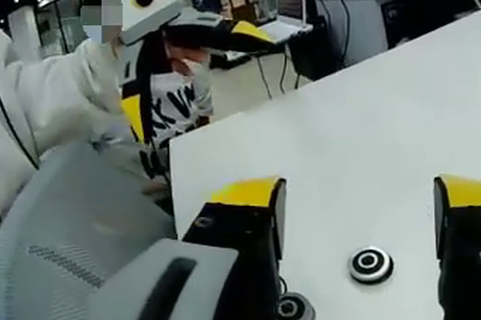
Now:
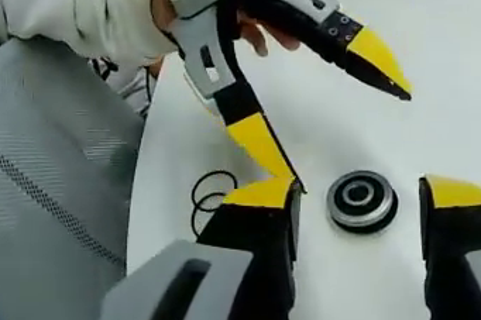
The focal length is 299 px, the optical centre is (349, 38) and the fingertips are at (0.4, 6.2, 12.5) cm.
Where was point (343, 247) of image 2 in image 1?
[359, 296]
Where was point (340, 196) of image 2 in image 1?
[356, 262]
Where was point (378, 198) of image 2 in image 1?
[381, 262]
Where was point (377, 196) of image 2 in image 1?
[380, 261]
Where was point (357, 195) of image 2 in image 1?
[367, 261]
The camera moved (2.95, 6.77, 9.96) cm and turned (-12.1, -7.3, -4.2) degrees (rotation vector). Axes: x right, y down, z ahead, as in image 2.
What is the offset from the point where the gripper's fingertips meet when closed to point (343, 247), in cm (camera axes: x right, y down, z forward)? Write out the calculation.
Match in image 1: (359, 296)
Lens distortion: too large to triangulate
Estimated depth ≈ 14.8 cm
Right of the camera ≈ -0.4 cm
Down from the camera ≈ 12.6 cm
From the fingertips = (right, down, depth) - fingertips = (-0.4, 12.6, 14.8) - (0.4, 6.2, 12.5) = (-0.8, 6.4, 2.3) cm
Would closing now pinch that exact spot? no
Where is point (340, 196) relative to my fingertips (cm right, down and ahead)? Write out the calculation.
Match in image 1: (356, 262)
Lens distortion: too large to triangulate
Estimated depth ≈ 16.5 cm
Right of the camera ≈ -0.6 cm
Down from the camera ≈ 9.7 cm
From the fingertips = (right, down, depth) - fingertips = (-0.6, 9.7, 16.5) - (0.4, 6.2, 12.5) = (-1.0, 3.5, 4.0) cm
Would closing now pinch that exact spot? no
